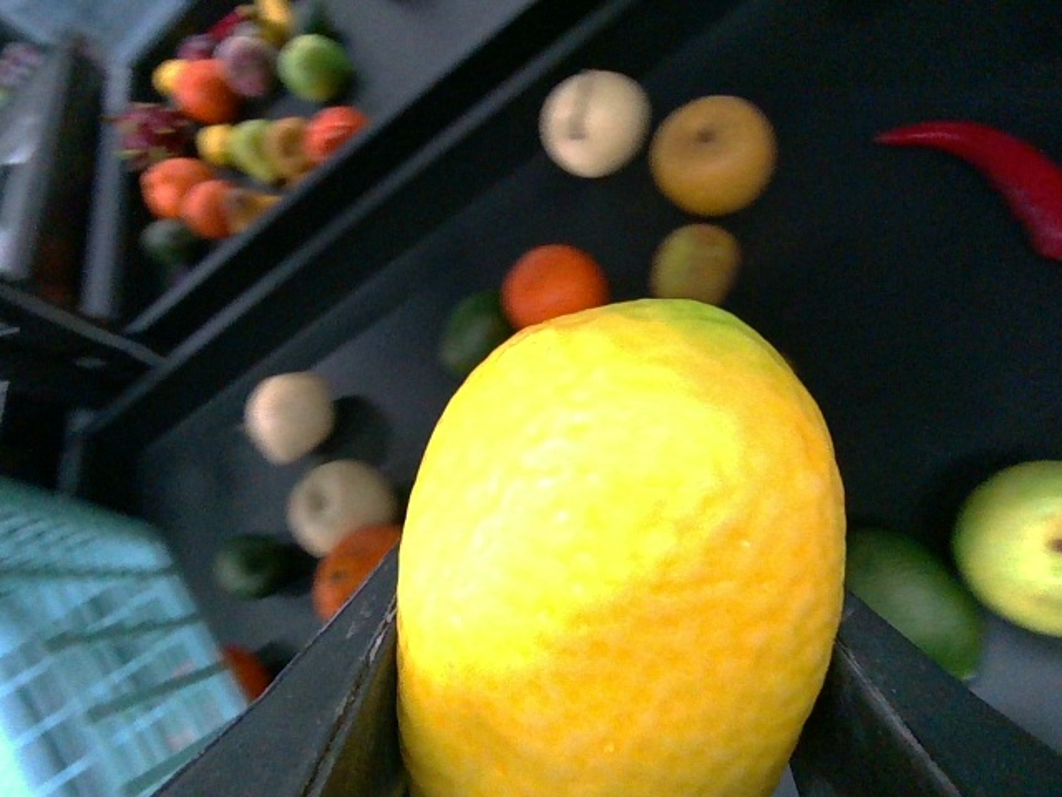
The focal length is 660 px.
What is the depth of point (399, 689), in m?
0.07
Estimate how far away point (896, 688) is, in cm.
6.6
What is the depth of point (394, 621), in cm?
7.4
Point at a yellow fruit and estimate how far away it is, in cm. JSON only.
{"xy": [621, 557], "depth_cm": 6.1}
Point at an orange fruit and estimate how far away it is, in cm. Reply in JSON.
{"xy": [555, 281], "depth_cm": 48.8}
